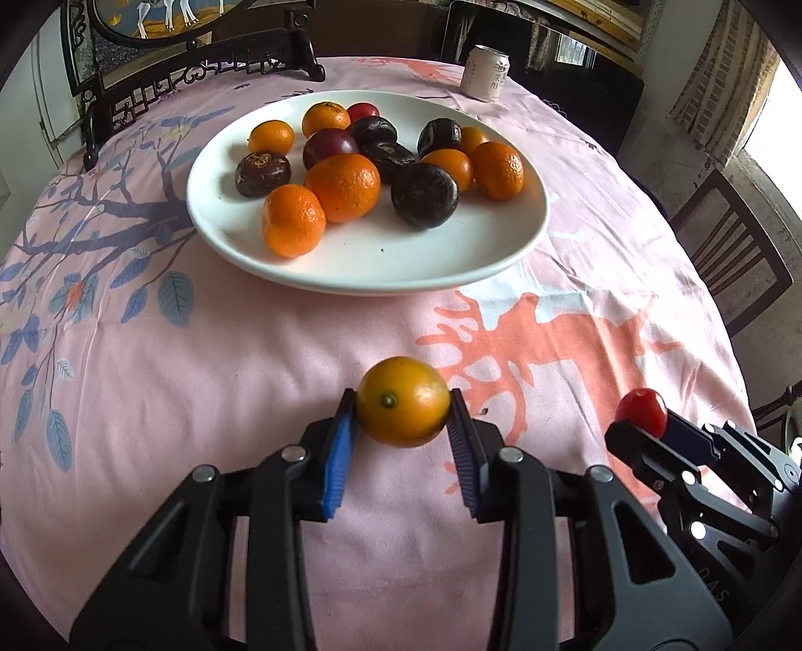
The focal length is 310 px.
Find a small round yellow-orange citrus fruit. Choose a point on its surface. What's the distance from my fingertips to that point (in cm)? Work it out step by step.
Where the fingertips would meet: at (400, 398), depth: about 13.1 cm
Small round yellow-orange citrus fruit: at (402, 401), depth: about 10.0 cm
Ahead = object depth - fingertip depth = 10.0 - 13.1 = -3.1 cm
Right of the fingertips: about 0.1 cm
Down from the fingertips: about -0.7 cm
Total distance = sqrt(ahead^2 + right^2 + down^2) = sqrt((-3.1)^2 + 0.1^2 + (-0.7)^2) = 3.2 cm
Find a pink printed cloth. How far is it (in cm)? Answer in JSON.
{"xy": [577, 281], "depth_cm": 19.3}
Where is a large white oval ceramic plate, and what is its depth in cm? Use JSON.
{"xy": [381, 271], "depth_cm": 16.5}
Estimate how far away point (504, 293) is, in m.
0.178
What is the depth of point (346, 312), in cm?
15.7
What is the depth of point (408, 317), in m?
0.161
